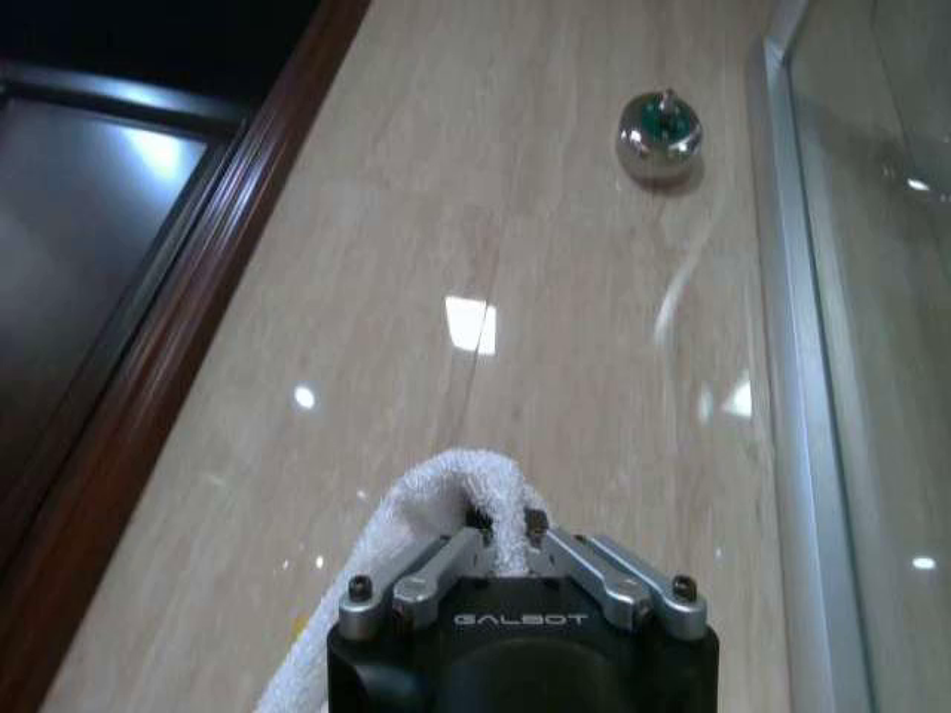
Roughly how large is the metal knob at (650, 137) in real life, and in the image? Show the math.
Real size ~ 8.8 cm
Opposite edges: (617, 137), (702, 137)
Apparent size = 702 - 617 = 85 px
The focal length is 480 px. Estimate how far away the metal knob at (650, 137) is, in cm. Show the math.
Depth = focal length * real size / apparent size = 480 * 8.8 / 85 = 49.7 cm
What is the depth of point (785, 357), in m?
0.40
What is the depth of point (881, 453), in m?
0.38
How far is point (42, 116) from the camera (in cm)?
74.9
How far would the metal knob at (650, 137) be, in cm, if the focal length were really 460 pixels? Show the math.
Depth = focal length * real size / apparent size = 460 * 8.8 / 85 = 47.6 cm
